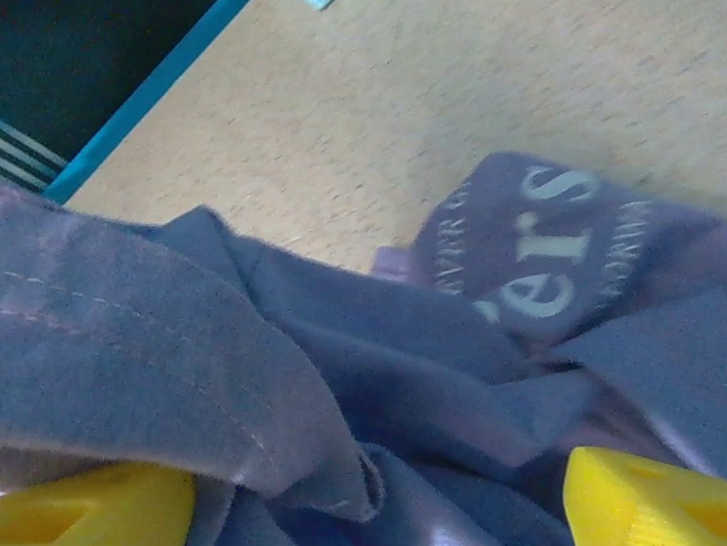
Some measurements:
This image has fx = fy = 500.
1. Please estimate how far the t-shirt near <472, 359> lies from point <680, 237>. [centimeters] Return JSON.
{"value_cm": 9.9}
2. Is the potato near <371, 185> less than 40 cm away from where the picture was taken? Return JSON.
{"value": null}
